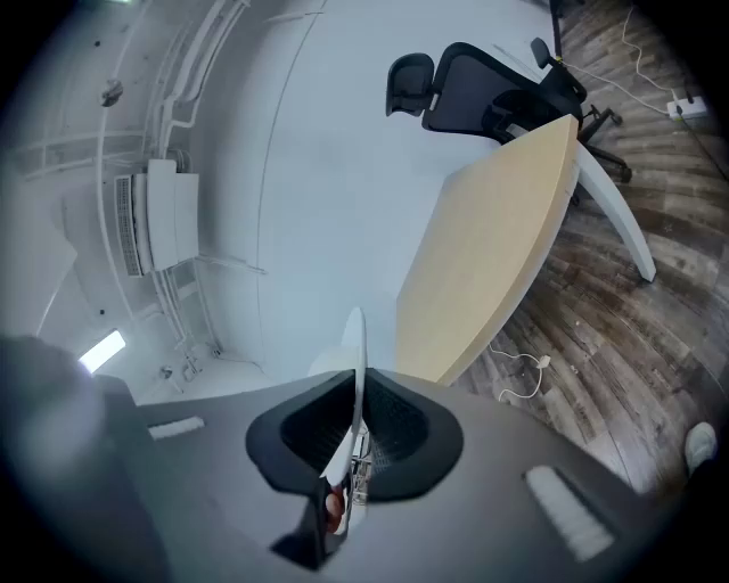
how far away is the table at [491, 261] from the camera in this shot
Roughly is fine.
The camera is 367 mm from the table at [491, 261].
